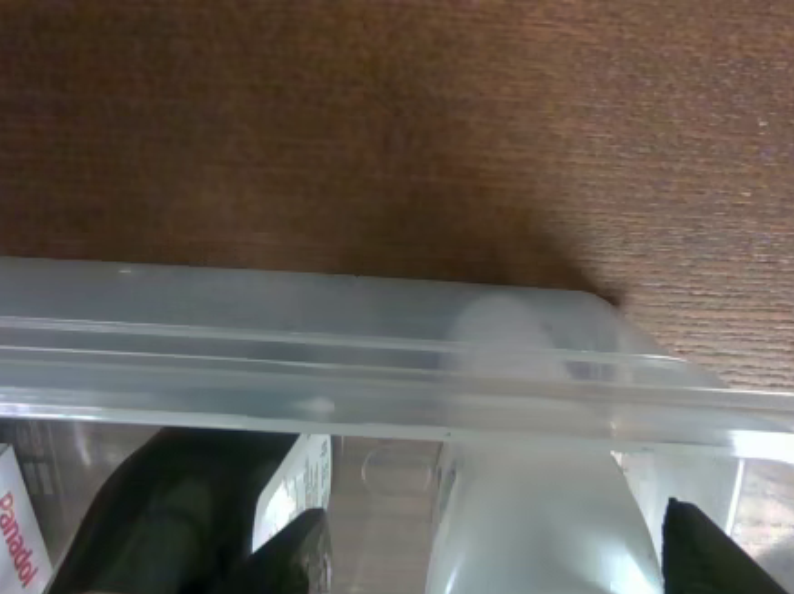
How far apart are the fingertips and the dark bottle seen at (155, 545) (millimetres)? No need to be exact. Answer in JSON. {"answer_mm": 53}
